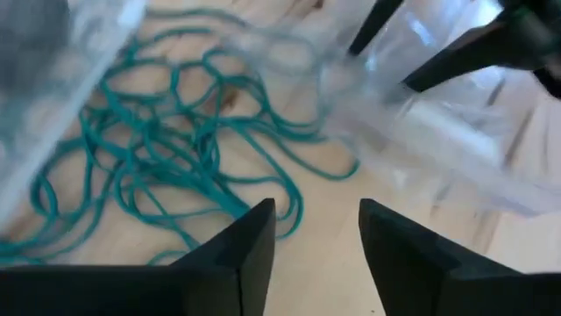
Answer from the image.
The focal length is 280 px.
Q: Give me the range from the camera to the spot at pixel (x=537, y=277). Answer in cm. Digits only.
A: 3.8
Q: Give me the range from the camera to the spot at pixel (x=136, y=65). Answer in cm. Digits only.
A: 15.7
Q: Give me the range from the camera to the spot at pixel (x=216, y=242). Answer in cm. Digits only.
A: 6.8
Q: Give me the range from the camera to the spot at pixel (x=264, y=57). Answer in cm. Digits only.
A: 18.0
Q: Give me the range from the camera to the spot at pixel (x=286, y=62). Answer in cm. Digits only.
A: 18.3
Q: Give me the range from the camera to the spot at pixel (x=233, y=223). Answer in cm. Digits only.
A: 7.9
